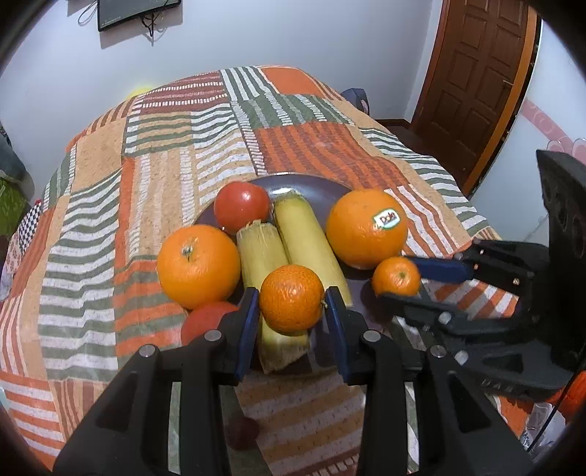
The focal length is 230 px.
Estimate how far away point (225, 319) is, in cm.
9.0
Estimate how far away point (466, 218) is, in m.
0.249
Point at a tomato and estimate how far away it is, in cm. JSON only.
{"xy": [241, 204], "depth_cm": 17.8}
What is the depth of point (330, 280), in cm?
15.5
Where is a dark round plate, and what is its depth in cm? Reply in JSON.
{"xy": [322, 192], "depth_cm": 22.4}
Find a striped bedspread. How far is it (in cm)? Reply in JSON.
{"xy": [137, 175], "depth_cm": 25.2}
